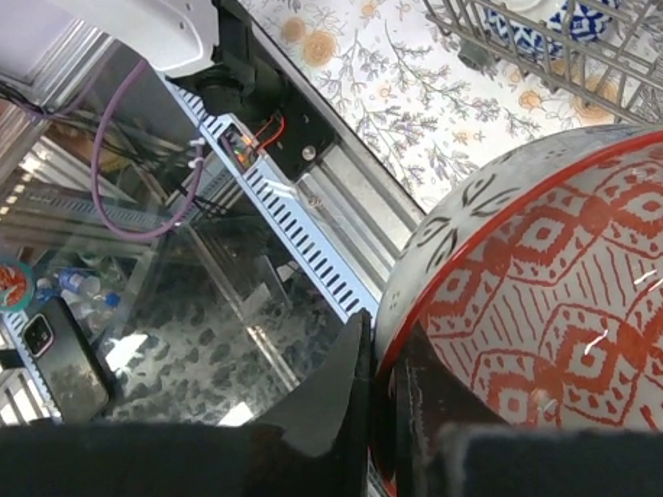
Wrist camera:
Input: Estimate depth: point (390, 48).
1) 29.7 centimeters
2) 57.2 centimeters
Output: 2) 57.2 centimeters
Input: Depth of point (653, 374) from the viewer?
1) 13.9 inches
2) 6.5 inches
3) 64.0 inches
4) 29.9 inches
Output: 2) 6.5 inches
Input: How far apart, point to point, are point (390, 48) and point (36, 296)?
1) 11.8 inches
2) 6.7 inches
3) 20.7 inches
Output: 3) 20.7 inches
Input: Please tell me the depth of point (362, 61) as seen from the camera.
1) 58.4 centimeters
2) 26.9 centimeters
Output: 1) 58.4 centimeters
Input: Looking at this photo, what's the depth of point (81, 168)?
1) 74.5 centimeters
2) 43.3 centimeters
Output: 1) 74.5 centimeters
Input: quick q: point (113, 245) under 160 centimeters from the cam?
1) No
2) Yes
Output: 2) Yes
